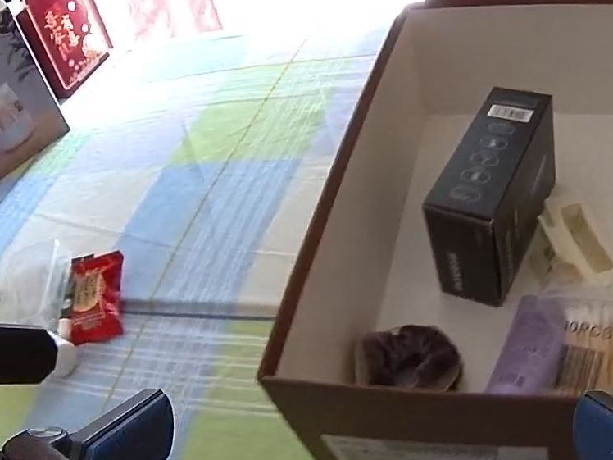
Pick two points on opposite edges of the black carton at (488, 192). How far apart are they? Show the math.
True size ≈ 14.5 cm
Opposite edges: (448, 294), (529, 91)
Size in pixels = √((529 - 448)² + (294 - 91)²) = 219 px
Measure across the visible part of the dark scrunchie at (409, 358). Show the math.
True size ≈ 6.0 cm
Opposite edges: (354, 352), (461, 361)
Size in pixels = √((461 - 354)² + (361 - 352)²) = 107 px
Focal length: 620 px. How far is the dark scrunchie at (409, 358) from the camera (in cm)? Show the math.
Depth = focal length · true size / size in pixels = 620 · 6.0 / 107 = 34.8 cm
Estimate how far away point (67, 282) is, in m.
0.470
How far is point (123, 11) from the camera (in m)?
1.617
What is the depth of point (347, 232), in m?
0.337
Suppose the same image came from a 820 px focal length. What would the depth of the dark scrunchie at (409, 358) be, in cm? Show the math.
Depth = focal length · true size / size in pixels = 820 · 6.0 / 107 = 46.0 cm
